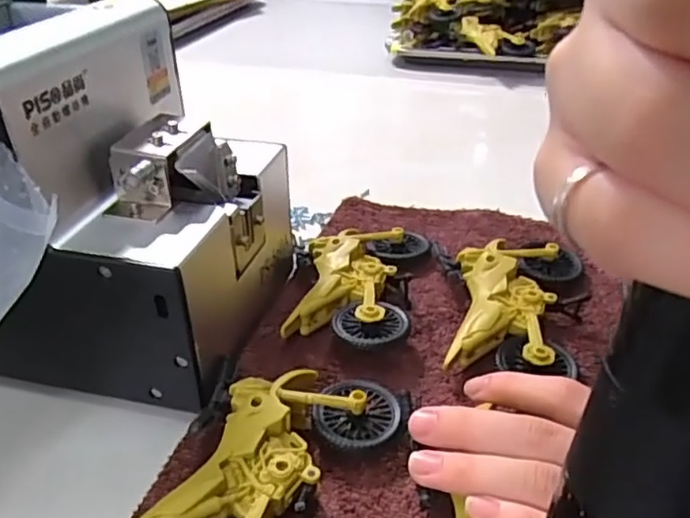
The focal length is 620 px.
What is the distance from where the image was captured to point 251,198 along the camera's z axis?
11.56 inches

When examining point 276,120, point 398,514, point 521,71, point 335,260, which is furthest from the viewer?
point 276,120

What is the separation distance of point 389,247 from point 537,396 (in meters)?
0.152

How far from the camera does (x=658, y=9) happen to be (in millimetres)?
87

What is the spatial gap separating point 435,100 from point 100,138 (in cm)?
52.4

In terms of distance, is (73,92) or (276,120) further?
(276,120)

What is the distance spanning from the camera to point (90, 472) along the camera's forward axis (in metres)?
0.248

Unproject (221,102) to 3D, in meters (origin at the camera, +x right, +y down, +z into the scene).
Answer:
(-0.152, -0.190, 0.787)

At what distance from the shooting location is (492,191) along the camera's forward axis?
785mm

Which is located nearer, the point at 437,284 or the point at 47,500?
the point at 47,500

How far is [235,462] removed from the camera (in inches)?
8.80

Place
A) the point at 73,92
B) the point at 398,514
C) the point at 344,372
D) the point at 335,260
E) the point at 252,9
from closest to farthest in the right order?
the point at 398,514, the point at 73,92, the point at 344,372, the point at 335,260, the point at 252,9

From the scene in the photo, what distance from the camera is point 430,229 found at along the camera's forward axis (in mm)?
408

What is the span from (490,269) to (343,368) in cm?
9.6

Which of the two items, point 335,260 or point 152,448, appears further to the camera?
point 335,260

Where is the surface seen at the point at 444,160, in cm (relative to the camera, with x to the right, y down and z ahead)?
(12.3, -11.9, 78.0)

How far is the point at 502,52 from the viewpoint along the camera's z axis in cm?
69.1

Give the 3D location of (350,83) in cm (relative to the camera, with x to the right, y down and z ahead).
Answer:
(0.7, -19.8, 73.2)

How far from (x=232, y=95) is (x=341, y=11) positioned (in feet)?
1.038

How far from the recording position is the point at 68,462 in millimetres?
252

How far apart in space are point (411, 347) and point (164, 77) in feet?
0.580

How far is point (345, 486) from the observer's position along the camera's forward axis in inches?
9.14

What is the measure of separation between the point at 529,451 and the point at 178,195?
0.586 ft
